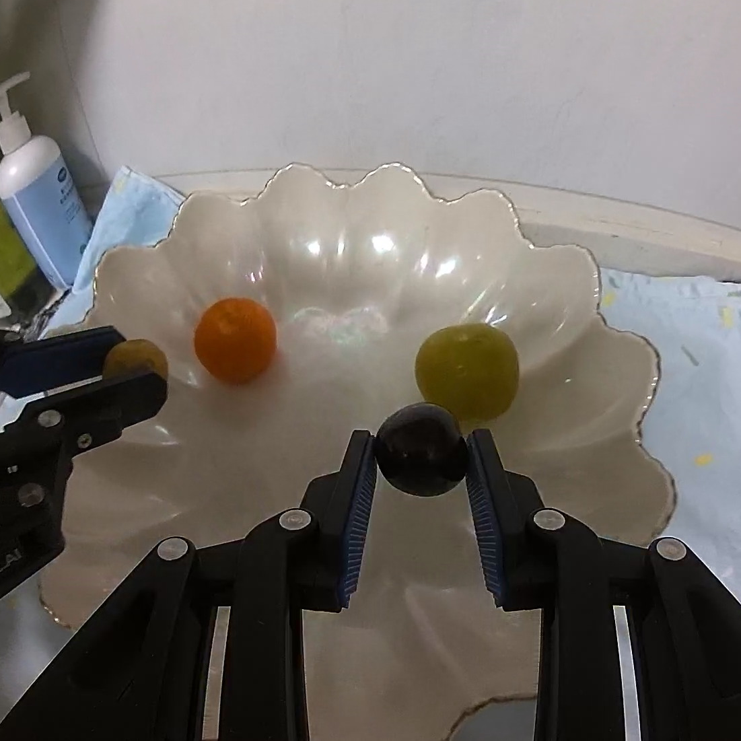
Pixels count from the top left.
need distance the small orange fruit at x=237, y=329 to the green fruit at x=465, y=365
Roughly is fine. 11 cm
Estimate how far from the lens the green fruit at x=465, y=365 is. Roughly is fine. 18 cm
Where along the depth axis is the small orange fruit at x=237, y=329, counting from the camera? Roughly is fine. 19 cm
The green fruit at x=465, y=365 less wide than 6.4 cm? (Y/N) Y
